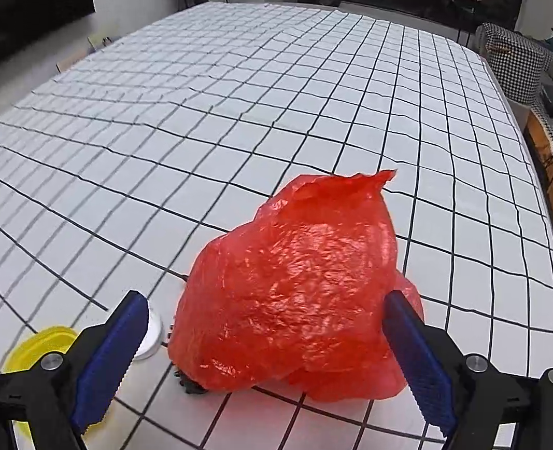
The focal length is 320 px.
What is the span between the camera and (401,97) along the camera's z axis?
38.6 cm

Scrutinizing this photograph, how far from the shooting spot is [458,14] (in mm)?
2396

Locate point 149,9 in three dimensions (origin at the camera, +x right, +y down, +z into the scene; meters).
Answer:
(-0.760, -1.303, 1.497)

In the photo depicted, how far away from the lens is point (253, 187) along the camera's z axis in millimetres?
268

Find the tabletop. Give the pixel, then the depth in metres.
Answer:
(315,112), 0.350 metres

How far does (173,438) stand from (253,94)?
368 mm

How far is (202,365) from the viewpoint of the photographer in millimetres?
105

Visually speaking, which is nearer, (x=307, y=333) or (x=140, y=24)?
(x=307, y=333)

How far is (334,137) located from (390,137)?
0.06m

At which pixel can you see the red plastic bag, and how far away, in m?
[295, 283], 0.098 m

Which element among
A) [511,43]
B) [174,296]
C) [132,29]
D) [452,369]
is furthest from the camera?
[132,29]

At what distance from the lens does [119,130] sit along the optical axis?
12.97 inches

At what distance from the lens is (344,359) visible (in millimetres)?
95

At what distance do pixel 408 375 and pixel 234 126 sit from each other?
0.984ft

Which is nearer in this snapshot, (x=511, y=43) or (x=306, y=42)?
(x=306, y=42)

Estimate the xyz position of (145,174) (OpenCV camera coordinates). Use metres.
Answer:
(-0.122, -0.047, 0.279)

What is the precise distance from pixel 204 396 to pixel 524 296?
247mm

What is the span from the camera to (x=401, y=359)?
0.294 feet

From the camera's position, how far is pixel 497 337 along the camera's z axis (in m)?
0.18
